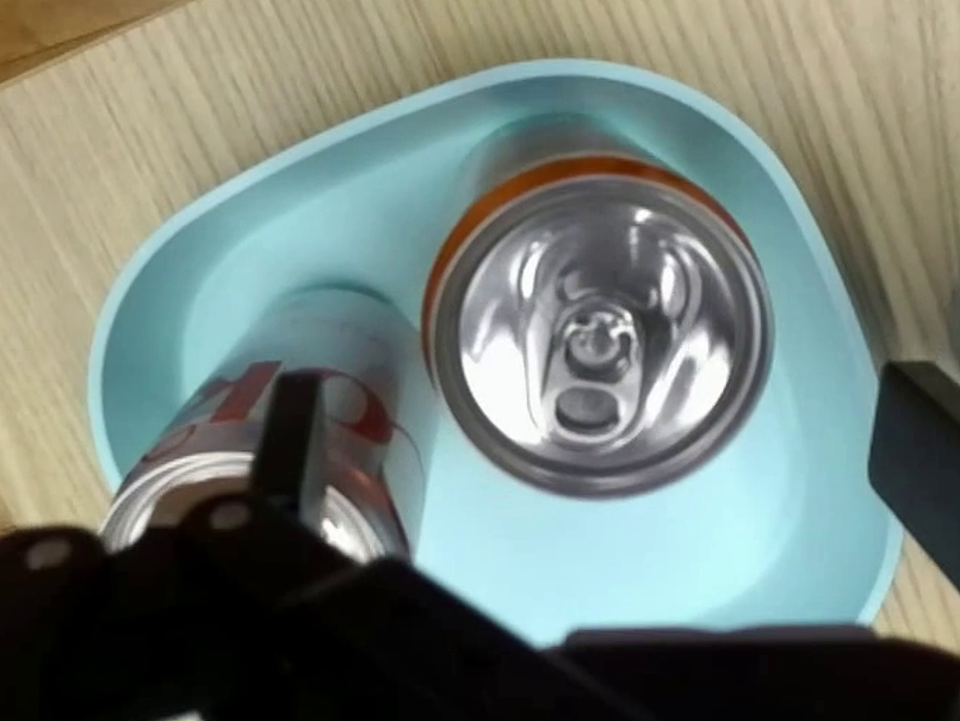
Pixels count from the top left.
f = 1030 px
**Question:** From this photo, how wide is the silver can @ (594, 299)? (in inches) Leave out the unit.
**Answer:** 2.2

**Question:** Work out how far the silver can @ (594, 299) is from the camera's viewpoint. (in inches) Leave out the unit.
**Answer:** 6.3

